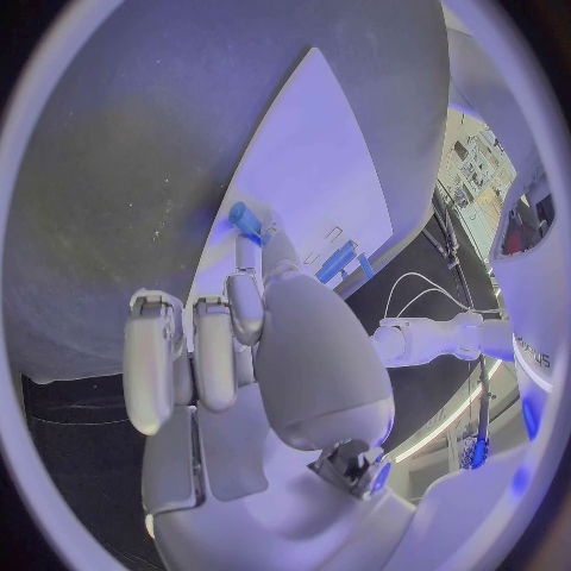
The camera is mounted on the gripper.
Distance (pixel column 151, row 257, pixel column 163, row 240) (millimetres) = 18
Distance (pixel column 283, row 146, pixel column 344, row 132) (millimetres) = 51
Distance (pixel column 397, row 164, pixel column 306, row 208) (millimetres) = 140
